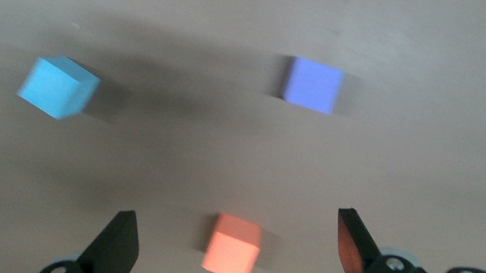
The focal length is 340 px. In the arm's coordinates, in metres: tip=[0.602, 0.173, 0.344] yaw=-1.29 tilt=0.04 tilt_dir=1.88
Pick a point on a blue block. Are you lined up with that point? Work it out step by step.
Blue block: at (59, 86)
Where the gripper would land: (261, 105)
Offset right in the picture ≈ -0.265 m
Offset up in the picture ≈ 0.036 m
Picture right, in the arm's axes = (cos(yaw), sin(yaw)) = (cos(-1.29), sin(-1.29)) = (0.277, -0.961)
Picture up, in the arm's axes = (-sin(yaw), cos(yaw)) = (0.961, 0.277)
Move = offset right × picture right + offset up × picture up = -0.265 × (0.277, -0.961) + 0.036 × (0.961, 0.277) = (-0.039, 0.265) m
Goal = tip + move = (0.602, 0.173) + (-0.039, 0.265) = (0.563, 0.438) m
Length of the move = √((-0.039)² + 0.265²) = 0.268 m
Lined up (within 0.02 m)? 0.268 ≥ 0.02, so no
